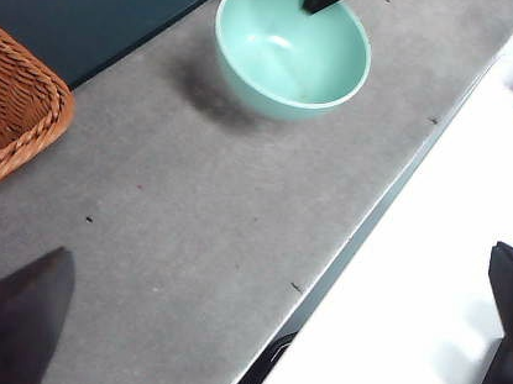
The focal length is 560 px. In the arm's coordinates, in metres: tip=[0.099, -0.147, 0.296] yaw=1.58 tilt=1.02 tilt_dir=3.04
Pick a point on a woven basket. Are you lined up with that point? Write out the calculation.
Woven basket: pixel (11, 106)
Spot straight below the gripper: below the image
Gap right in the image ≈ -0.162 m
Gap up in the image ≈ 0.211 m
Image right, in the arm's axes = (cos(yaw), sin(yaw)) = (cos(1.58), sin(1.58)) = (-0.009, 1.000)
Image up, in the arm's axes = (-sin(yaw), cos(yaw)) = (-1.000, -0.009)
Move = gap right * image right + gap up * image up = -0.162 * (-0.009, 1.000) + 0.211 * (-1.000, -0.009) = (-0.210, -0.164) m
Goal = tip + move = (0.099, -0.147) + (-0.210, -0.164) = (-0.111, -0.311) m
Distance to move = sqrt((-0.210)^2 + (-0.164)^2) = 0.266 m
Lined up (within 0.02 m)? 0.266 >= 0.02, so no
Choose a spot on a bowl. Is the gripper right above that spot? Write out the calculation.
Bowl: pixel (292, 63)
Spot straight below the gripper: below the image
Gap right in the image ≈ 0.051 m
Gap up in the image ≈ 0.302 m
Image right, in the arm's axes = (cos(yaw), sin(yaw)) = (cos(1.58), sin(1.58)) = (-0.009, 1.000)
Image up, in the arm's axes = (-sin(yaw), cos(yaw)) = (-1.000, -0.009)
Move = gap right * image right + gap up * image up = 0.051 * (-0.009, 1.000) + 0.302 * (-1.000, -0.009) = (-0.302, 0.048) m
Goal = tip + move = (0.099, -0.147) + (-0.302, 0.048) = (-0.203, -0.099) m
Distance to move = sqrt((-0.302)^2 + 0.048^2) = 0.306 m
Lined up (within 0.02 m)? 0.306 >= 0.02, so no
